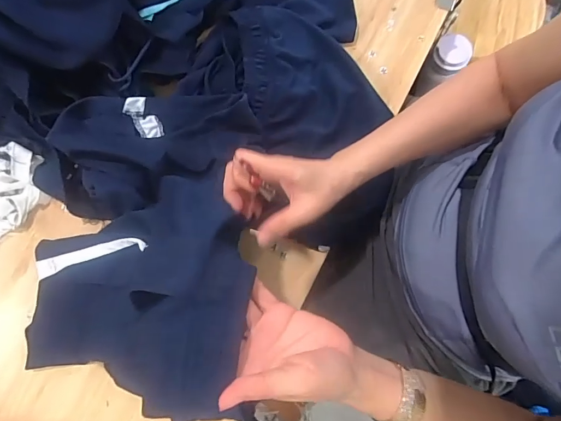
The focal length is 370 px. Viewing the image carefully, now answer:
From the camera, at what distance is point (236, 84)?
0.482 m

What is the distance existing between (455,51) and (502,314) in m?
0.526

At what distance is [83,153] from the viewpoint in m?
0.441

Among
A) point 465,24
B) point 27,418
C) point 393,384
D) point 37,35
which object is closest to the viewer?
point 393,384

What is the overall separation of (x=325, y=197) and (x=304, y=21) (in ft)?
0.977

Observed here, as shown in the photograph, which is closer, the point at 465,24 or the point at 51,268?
the point at 51,268

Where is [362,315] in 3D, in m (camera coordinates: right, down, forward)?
(0.103, 0.132, 0.463)

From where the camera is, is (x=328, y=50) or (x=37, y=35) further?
(x=328, y=50)

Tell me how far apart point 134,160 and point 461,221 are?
1.259 feet

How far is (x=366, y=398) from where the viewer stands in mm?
283

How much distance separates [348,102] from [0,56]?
0.411m

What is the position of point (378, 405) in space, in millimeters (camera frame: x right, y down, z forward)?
(76, 152, 287)

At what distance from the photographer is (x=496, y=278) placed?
25.4cm

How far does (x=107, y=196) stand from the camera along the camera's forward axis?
0.458 m

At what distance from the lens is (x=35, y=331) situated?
1.556 ft

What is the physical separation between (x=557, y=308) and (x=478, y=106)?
0.223m

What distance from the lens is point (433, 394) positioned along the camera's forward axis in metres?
0.310

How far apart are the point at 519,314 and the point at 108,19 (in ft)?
1.650

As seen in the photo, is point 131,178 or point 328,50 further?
point 328,50

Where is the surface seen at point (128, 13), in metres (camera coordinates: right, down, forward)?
(-0.182, -0.236, 0.440)

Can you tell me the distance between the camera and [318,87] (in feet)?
1.609

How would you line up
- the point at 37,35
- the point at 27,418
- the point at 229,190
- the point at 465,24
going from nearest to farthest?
the point at 229,190 → the point at 37,35 → the point at 27,418 → the point at 465,24

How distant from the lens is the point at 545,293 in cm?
22.4
